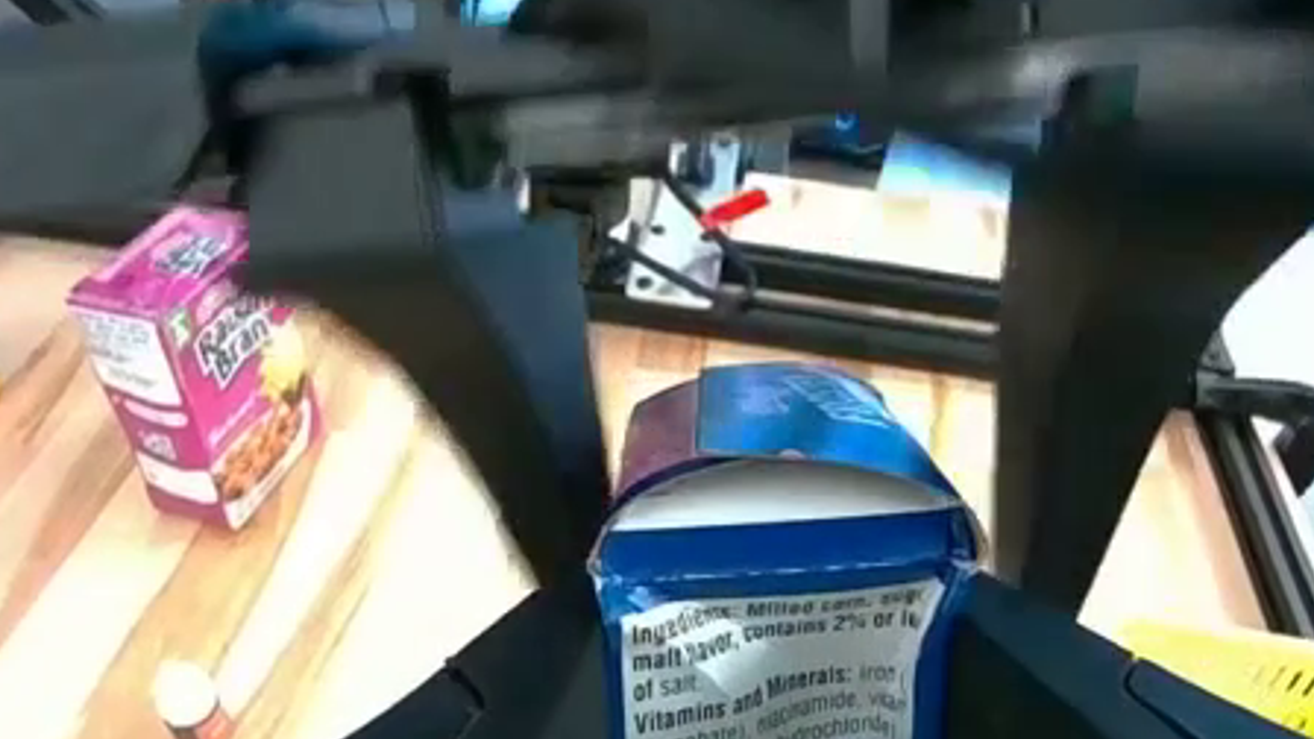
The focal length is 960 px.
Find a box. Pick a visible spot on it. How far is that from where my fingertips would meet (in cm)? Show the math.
Where the fingertips would meet: at (783, 591), depth ≈ 10.9 cm
Box: at (197, 344), depth ≈ 36.7 cm
Ahead = object depth - fingertip depth = 36.7 - 10.9 = 25.8 cm
Right of the fingertips ≈ -20.1 cm
Down from the fingertips ≈ -5.1 cm
Distance = √(ahead² + right² + down²) = √(25.8² + (-20.1)² + (-5.1)²) = 33.1 cm
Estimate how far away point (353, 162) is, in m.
0.103
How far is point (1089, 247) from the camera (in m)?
0.102
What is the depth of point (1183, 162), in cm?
9.5
